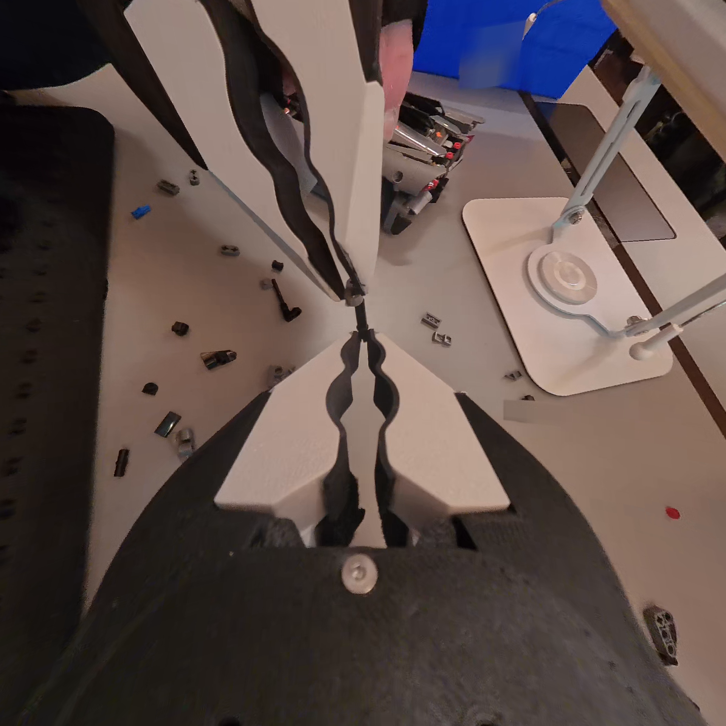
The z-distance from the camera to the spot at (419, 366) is 10.7 centimeters.
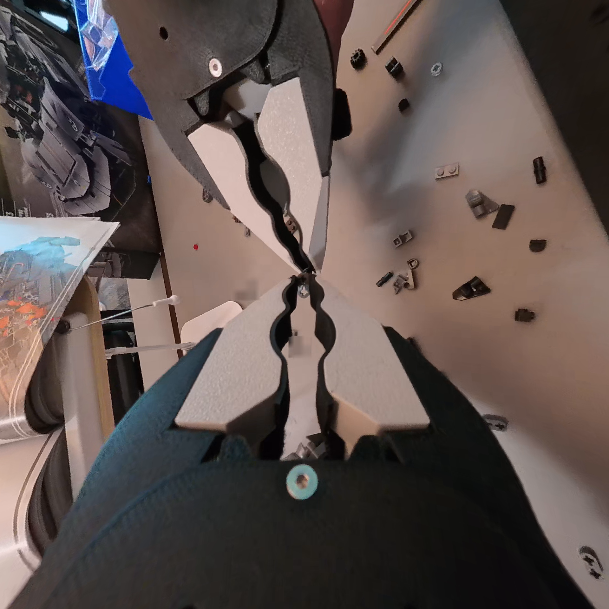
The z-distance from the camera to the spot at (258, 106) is 13.4 centimeters.
